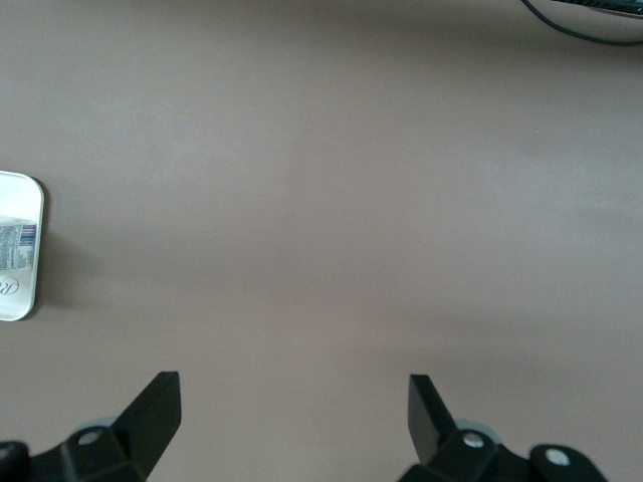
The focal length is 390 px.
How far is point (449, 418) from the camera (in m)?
0.117
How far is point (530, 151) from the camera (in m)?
0.578
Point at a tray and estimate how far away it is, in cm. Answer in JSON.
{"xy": [20, 252], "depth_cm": 55.4}
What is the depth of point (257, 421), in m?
0.611
